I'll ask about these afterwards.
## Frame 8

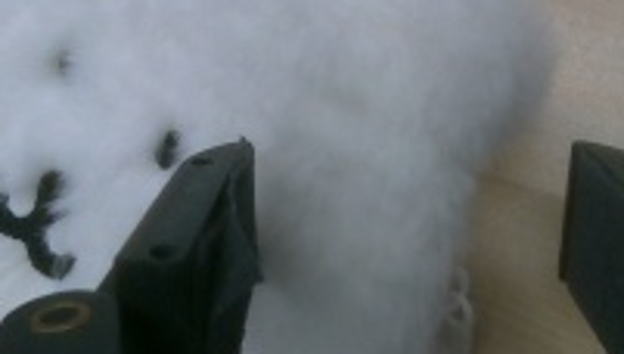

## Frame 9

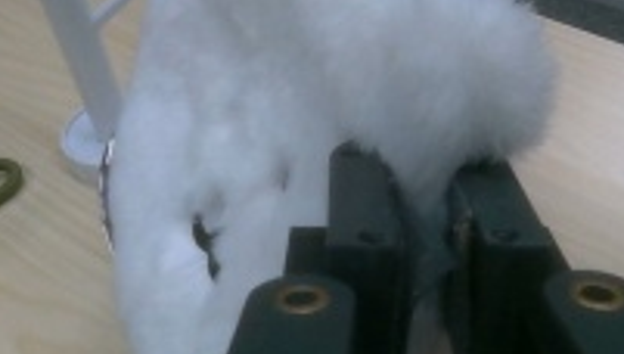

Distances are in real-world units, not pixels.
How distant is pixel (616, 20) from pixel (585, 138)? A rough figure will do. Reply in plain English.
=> The 3D distance between pixel (585, 138) and pixel (616, 20) comes to 54 inches.
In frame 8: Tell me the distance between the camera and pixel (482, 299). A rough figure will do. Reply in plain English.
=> The distance from the camera to pixel (482, 299) comes out to 5 inches.
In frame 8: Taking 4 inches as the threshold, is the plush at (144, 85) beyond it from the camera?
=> yes
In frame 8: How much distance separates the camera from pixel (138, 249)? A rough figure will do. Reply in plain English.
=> Pixel (138, 249) sits 3 inches from the camera.
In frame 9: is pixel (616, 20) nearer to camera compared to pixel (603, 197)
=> no
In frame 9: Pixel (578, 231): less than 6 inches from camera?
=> no
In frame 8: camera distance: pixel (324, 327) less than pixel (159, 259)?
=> no
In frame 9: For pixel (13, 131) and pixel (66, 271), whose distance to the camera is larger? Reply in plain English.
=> Between pixel (13, 131) and pixel (66, 271), the object deeper in the scene is pixel (13, 131).
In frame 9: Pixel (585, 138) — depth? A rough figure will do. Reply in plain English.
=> The scene depth at pixel (585, 138) is 14 inches.
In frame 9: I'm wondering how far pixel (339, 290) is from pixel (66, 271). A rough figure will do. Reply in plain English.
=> The real-world distance between pixel (66, 271) and pixel (339, 290) is approximately 11 inches.
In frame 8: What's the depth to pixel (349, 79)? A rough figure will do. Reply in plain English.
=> Measured from the camera, pixel (349, 79) is 4 inches away.
